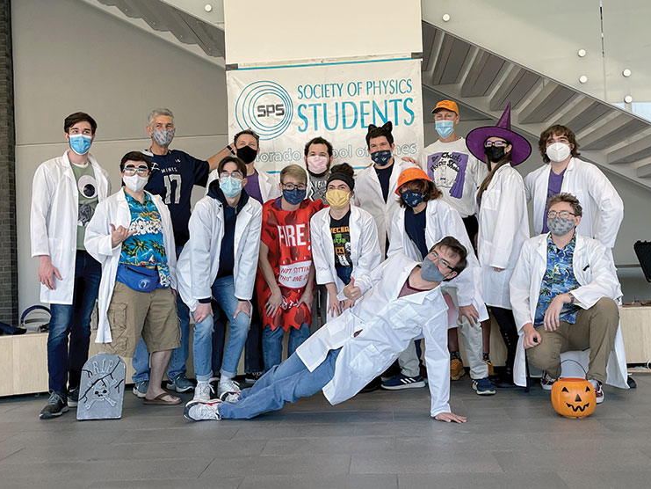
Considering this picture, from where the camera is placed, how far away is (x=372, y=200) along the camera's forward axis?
4.80m

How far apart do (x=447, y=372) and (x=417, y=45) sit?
304cm

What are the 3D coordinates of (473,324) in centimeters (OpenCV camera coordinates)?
(90, 49, 413)

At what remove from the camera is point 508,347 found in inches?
175

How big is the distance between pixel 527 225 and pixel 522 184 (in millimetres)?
298

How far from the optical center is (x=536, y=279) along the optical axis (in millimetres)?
4032

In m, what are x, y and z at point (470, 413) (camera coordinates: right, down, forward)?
(0.77, 0.90, 3.62)

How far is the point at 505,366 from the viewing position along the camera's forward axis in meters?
4.52

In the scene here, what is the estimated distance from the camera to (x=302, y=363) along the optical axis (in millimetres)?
3518

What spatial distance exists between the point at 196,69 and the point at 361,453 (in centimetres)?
732

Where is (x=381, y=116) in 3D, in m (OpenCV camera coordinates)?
(0.45, -1.03, 5.49)

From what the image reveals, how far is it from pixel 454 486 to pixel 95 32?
8633 mm

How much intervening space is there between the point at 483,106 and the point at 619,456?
251 inches

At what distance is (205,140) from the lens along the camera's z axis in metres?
9.14

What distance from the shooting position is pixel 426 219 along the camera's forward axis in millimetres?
4118

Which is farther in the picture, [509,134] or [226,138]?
[226,138]

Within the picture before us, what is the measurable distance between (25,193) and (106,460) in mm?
7252

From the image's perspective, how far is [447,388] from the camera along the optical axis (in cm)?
347

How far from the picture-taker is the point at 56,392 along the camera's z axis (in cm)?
407

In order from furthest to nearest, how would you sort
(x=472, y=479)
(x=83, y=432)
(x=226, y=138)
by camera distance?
(x=226, y=138) → (x=83, y=432) → (x=472, y=479)

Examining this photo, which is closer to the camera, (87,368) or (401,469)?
(401,469)

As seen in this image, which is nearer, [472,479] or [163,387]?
[472,479]

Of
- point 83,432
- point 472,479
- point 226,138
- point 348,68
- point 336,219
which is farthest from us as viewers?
point 226,138
